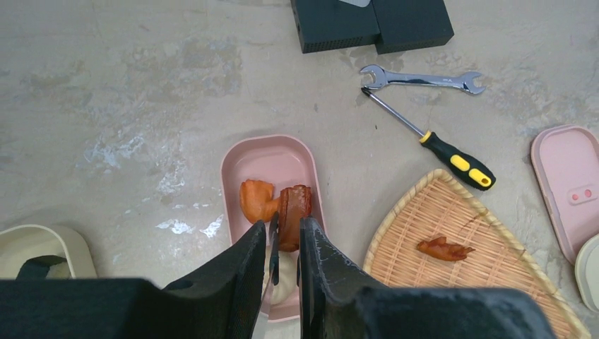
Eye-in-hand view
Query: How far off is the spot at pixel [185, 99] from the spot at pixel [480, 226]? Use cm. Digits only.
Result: 38.3
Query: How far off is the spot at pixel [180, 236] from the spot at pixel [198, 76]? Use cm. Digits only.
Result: 19.4
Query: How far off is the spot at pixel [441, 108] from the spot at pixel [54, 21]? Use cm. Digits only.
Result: 50.1
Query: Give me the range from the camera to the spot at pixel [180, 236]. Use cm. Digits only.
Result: 34.1
